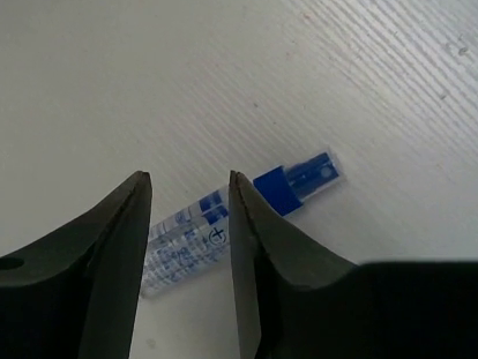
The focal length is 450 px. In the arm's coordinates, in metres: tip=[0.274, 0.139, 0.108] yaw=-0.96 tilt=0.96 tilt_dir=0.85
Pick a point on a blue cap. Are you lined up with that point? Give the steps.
Blue cap: at (283, 186)
Spot straight below the gripper: (252, 169)
Offset right in the image ≈ 0.020 m
Offset up in the image ≈ -0.006 m
Image right, in the arm's axes = (cos(yaw), sin(yaw)) = (cos(-0.96), sin(-0.96)) = (0.574, -0.819)
Image up, in the arm's axes = (-sin(yaw), cos(yaw)) = (0.819, 0.574)
Move = offset right * image right + offset up * image up = 0.020 * (0.574, -0.819) + (-0.006) * (0.819, 0.574) = (0.007, -0.020) m
Goal = tip + move = (0.274, 0.139) + (0.007, -0.020) = (0.281, 0.119) m
Length of the move = sqrt(0.007^2 + (-0.020)^2) = 0.021 m
Lined up (within 0.02 m)? 0.021 >= 0.02, so no
